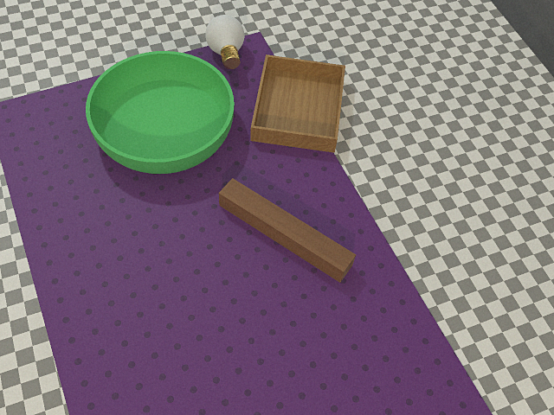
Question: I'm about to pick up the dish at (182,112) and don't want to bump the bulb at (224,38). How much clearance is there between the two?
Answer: 1.4 cm

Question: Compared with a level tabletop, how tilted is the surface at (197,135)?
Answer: 0°

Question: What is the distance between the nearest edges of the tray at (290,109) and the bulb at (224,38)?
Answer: 1.9 cm

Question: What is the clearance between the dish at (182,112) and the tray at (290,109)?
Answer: 1.4 cm

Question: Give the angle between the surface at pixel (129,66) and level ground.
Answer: 85°

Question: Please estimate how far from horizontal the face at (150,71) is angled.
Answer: 69°

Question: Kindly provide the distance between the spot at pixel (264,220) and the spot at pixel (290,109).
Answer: 11.3 cm

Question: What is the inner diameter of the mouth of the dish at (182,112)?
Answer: 10.1 cm

